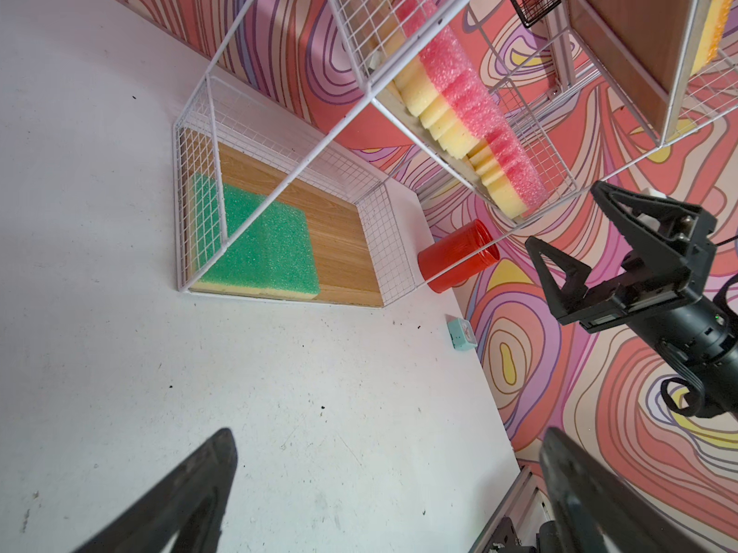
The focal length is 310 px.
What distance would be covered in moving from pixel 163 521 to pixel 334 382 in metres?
0.319

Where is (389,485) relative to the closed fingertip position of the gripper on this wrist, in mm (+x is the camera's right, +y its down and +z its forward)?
(19, 186, 278)

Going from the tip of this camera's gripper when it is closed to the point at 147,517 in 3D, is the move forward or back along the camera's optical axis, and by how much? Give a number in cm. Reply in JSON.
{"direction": "back", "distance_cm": 3.0}

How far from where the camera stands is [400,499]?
37.7 centimetres

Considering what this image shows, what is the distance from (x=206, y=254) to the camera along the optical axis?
0.284m

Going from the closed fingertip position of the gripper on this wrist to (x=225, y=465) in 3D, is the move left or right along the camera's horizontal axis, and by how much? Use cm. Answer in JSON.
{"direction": "left", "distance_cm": 4.7}

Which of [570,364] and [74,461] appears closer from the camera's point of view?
[74,461]

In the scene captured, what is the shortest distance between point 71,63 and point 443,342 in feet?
2.050

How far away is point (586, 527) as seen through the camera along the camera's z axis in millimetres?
77

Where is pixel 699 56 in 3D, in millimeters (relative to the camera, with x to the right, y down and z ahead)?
(246, -153, 213)

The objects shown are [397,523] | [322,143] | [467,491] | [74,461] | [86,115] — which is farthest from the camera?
[467,491]

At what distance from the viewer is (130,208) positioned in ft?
0.955

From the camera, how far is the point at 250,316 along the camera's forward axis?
33.4 cm

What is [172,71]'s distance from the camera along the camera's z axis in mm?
400

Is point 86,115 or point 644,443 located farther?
point 644,443

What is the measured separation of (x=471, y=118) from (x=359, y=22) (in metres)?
0.085

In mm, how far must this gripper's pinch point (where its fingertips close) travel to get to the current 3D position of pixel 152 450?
221

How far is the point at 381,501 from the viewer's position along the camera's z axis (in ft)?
1.172

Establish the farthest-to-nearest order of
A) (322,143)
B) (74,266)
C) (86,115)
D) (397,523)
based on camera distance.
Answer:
(397,523)
(86,115)
(74,266)
(322,143)

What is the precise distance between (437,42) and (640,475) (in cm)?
78.7

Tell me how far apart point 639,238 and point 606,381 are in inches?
21.03

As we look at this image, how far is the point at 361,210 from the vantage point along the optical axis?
56.5 cm

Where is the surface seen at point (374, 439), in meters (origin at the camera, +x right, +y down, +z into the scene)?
(0.008, 0.190, 0.387)

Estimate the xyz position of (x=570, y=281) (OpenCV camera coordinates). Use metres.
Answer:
(0.214, 0.005, 0.315)

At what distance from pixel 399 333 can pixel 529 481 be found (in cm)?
45.4

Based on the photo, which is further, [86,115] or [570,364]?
[570,364]

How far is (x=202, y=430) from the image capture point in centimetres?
25.9
